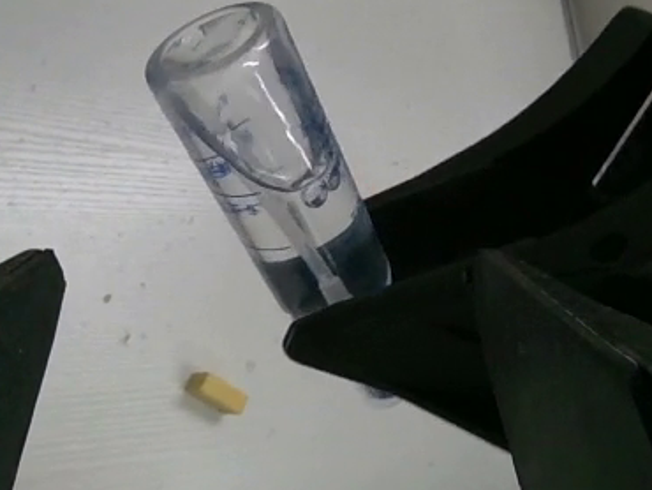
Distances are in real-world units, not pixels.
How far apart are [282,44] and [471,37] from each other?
60.0 cm

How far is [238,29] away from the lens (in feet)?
0.440

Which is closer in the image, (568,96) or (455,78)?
(568,96)

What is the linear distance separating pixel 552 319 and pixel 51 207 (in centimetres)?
35.4

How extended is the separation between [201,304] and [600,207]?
303mm

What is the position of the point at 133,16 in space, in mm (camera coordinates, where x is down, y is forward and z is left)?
(-156, 456, 133)

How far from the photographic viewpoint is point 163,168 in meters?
0.451

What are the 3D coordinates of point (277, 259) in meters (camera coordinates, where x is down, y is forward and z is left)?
(0.003, 0.162, 0.012)

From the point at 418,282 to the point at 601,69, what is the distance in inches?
3.09

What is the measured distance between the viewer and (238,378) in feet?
1.507

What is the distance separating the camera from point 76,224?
40.8cm

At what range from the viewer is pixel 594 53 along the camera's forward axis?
191 millimetres

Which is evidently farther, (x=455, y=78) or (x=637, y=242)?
(x=455, y=78)

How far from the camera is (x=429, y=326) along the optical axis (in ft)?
0.560

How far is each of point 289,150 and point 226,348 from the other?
331 millimetres

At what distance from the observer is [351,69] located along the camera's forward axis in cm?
57.6

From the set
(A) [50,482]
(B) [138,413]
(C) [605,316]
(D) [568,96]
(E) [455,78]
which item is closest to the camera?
(C) [605,316]

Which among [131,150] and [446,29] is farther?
[446,29]

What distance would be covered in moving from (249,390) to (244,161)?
34.3 cm

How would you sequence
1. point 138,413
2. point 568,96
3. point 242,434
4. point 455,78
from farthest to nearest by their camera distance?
point 455,78
point 242,434
point 138,413
point 568,96

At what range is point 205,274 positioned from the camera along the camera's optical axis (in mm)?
457

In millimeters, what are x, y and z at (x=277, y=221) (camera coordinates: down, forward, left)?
(-5, 153, 11)

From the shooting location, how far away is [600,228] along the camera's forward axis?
15.6cm
